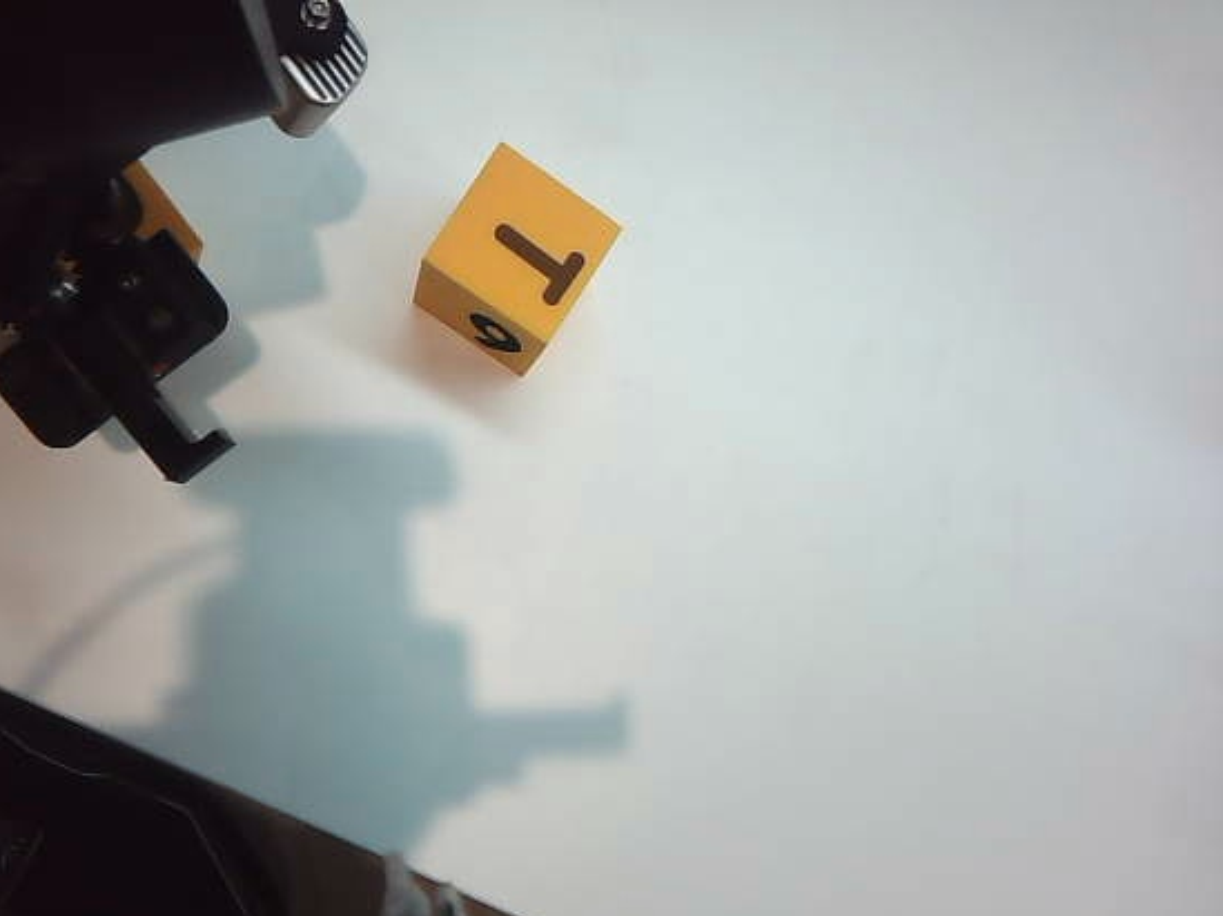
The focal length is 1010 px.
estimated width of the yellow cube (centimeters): 5.0
